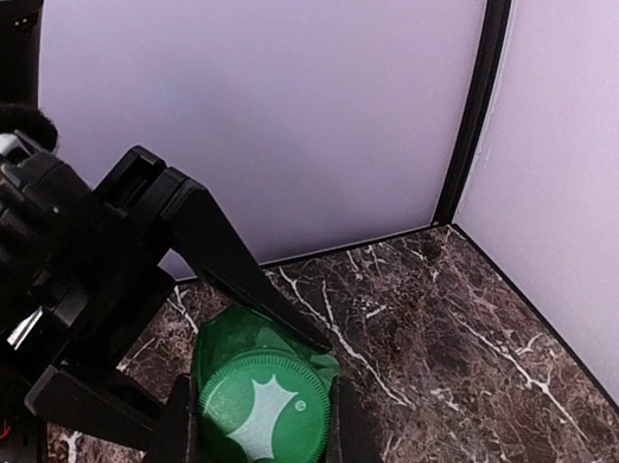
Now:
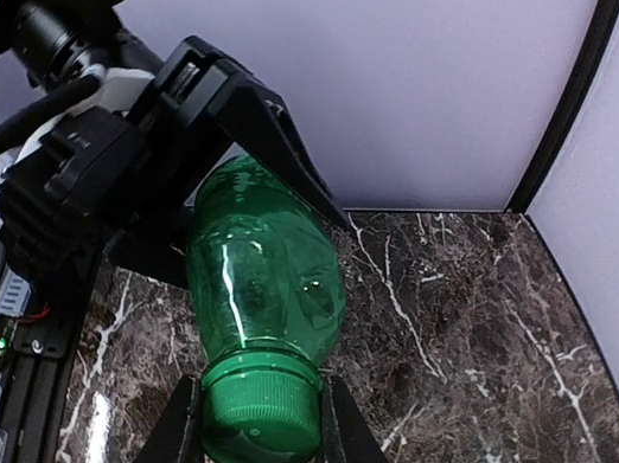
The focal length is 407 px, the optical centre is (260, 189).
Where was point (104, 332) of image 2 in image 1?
[70, 439]
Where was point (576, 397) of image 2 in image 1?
[545, 384]
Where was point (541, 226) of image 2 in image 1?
[470, 232]
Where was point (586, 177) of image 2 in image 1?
[504, 176]
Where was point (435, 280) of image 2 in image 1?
[379, 312]
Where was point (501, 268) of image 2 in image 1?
[440, 283]
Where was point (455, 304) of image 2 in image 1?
[405, 331]
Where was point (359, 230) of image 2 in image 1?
[294, 281]
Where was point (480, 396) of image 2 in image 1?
[452, 411]
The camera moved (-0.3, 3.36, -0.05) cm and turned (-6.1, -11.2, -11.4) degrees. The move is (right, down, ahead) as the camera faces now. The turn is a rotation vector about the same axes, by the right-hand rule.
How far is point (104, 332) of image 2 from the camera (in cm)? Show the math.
Match in image 1: (70, 439)
Lens distortion: too large to triangulate
Depth by eye ≈ 43.0 cm
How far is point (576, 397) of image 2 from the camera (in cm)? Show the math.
Match in image 1: (545, 384)
Lens distortion: too large to triangulate
Depth by eye ≈ 37.2 cm
